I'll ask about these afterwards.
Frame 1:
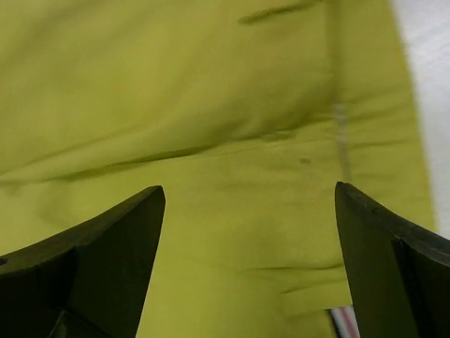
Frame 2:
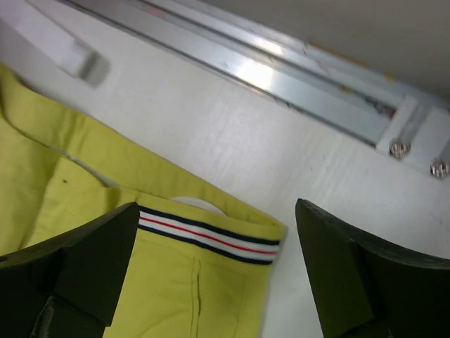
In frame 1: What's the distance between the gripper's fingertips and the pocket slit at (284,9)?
13.1 cm.

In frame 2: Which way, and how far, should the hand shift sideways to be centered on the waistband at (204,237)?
Left 1.2 cm.

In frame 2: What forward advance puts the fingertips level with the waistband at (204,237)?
2.0 cm.

